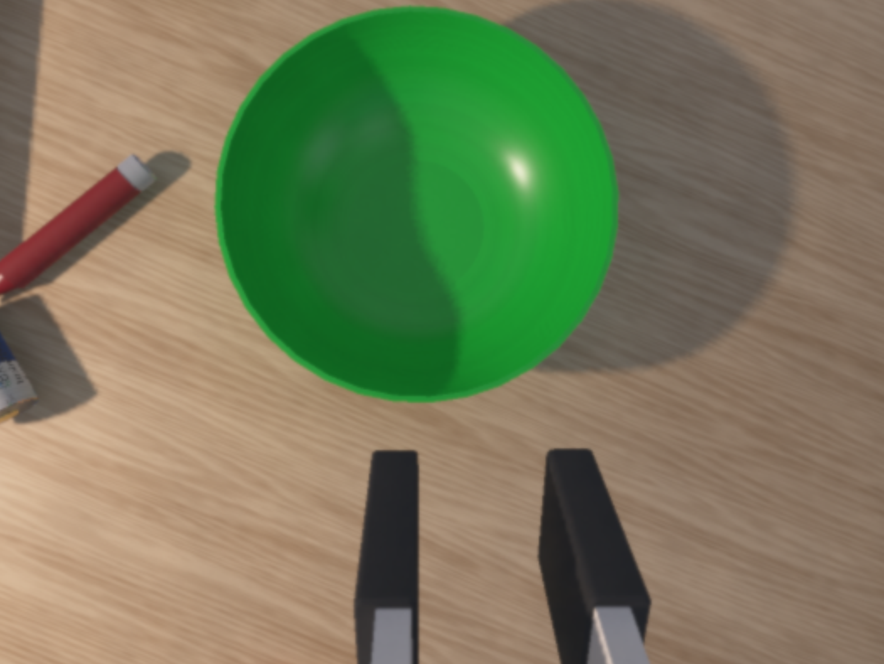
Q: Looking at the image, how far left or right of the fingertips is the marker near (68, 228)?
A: I'd say 20.4 cm to the left.
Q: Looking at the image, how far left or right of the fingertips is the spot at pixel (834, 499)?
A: I'd say 22.9 cm to the right.
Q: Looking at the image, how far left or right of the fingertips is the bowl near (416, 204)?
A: I'd say 1.5 cm to the left.
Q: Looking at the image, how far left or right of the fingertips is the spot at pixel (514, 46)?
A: I'd say 3.6 cm to the right.
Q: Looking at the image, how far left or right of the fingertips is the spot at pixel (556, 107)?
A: I'd say 5.9 cm to the right.
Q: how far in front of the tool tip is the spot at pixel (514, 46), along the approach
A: 25.6 cm or so.
